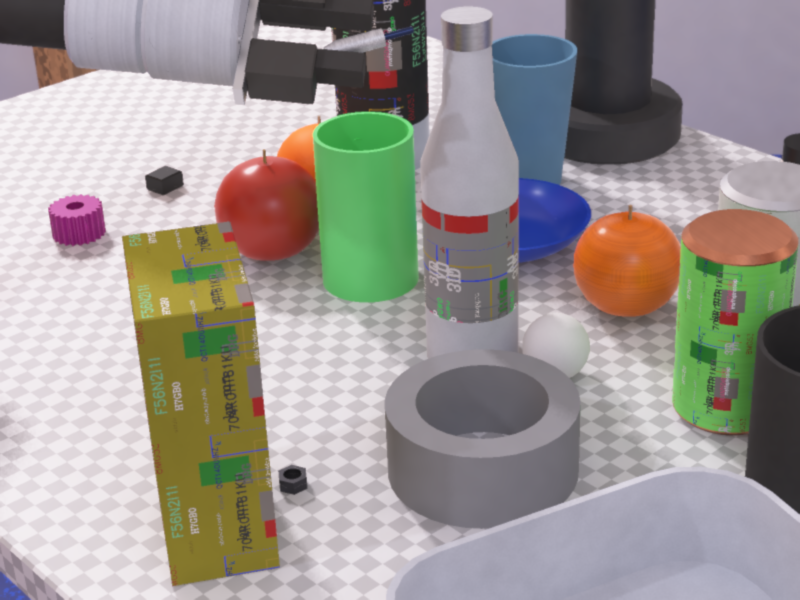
Q: Any idea how far pixel <197, 483> is from the plug located at <367, 40>?
A: Measured point to point, pixel <197, 483> and the plug located at <367, 40> are 26.8 centimetres apart.
Q: Any idea how far the nut located at <292, 479> is from the mug located at <366, 206>?
A: Measured point to point, the nut located at <292, 479> and the mug located at <366, 206> are 23.0 centimetres apart.
Q: Any idea how far pixel <404, 11> is from the can located at <727, 312>?
A: Measured point to point, pixel <404, 11> and the can located at <727, 312> are 43.1 centimetres apart.
Q: Any idea how far pixel <579, 72> is from pixel <548, 197>?
A: Measured point to point, pixel <579, 72> and pixel <548, 197> are 14.0 centimetres apart.
Q: Any idea how far pixel <457, 549> is from pixel <467, 508>?
A: Measured point to point, pixel <457, 549> and pixel <467, 508> are 10.3 centimetres apart.
Q: Compared to the plug located at <367, 40>, how much farther from the lens is the mug located at <366, 206>?
A: The depth of the mug located at <366, 206> exceeds that of the plug located at <367, 40> by 16.8 centimetres.
